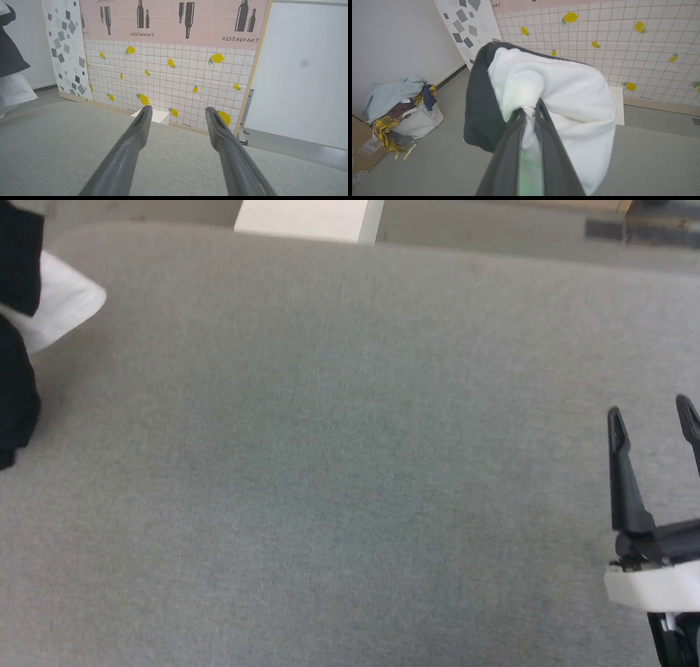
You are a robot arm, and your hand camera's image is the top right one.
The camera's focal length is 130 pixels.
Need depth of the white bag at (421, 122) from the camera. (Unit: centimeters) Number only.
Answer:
96.8
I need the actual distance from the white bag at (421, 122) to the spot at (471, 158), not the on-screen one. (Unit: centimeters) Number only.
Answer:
49.8
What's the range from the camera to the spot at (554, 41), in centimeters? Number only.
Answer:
79.0
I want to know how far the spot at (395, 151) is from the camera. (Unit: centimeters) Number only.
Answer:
89.2
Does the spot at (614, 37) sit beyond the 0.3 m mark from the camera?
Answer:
yes
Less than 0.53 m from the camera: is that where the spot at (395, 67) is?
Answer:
no
